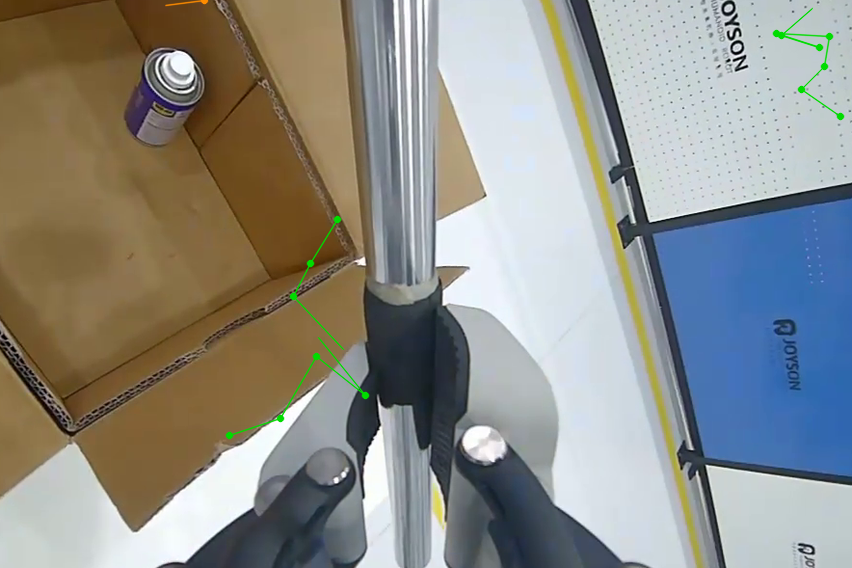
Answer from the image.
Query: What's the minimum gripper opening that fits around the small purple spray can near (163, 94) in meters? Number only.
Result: 0.045
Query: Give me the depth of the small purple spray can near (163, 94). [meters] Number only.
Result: 0.346
